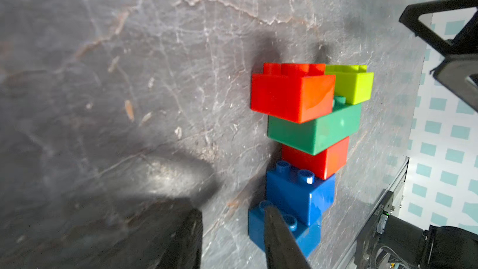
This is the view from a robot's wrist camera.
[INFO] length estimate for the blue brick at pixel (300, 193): 4.4 cm
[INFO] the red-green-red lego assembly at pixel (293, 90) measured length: 4.4 cm
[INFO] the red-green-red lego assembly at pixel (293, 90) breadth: 2.8 cm
